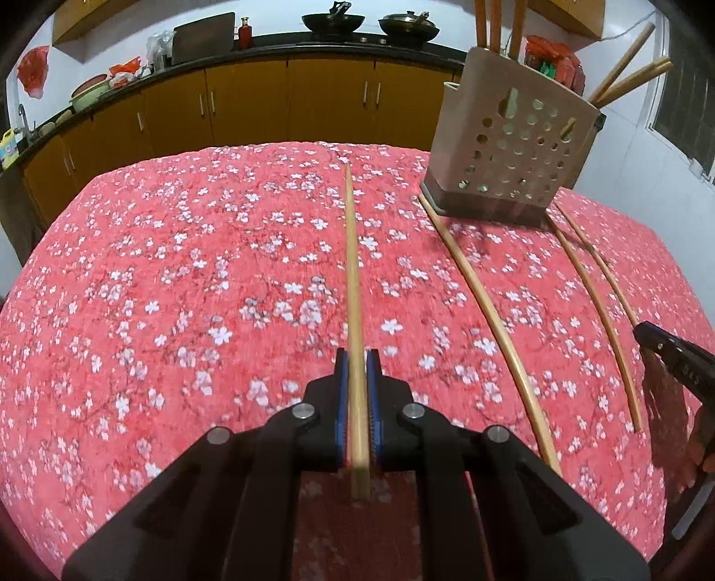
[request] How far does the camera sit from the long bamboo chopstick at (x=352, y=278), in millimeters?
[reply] It's roughly 151 millimeters from the lens.
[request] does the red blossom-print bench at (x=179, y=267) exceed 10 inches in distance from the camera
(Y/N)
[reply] N
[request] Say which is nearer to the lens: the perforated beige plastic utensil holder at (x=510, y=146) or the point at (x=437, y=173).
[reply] The perforated beige plastic utensil holder at (x=510, y=146) sits closer.
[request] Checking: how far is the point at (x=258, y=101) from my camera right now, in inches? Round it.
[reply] I'd say 38 inches.
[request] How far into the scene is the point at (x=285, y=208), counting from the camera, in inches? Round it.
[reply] 8 inches.
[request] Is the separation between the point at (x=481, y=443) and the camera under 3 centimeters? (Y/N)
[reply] N
